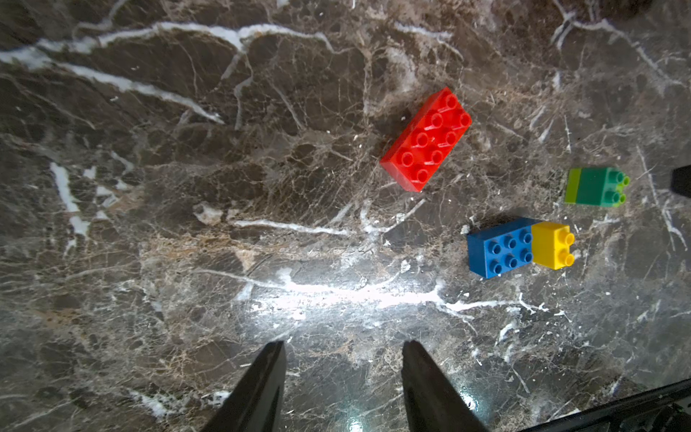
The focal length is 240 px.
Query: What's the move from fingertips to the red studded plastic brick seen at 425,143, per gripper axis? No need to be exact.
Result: Right by 56 mm, then up by 55 mm, then forward by 105 mm.
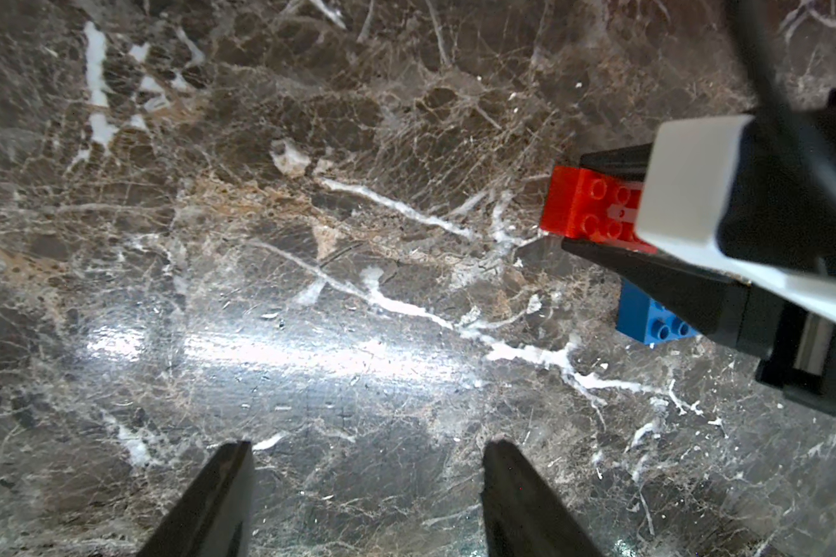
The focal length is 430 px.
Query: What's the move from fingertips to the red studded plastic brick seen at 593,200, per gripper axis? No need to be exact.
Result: Right by 110 mm, then up by 3 mm, then forward by 126 mm.
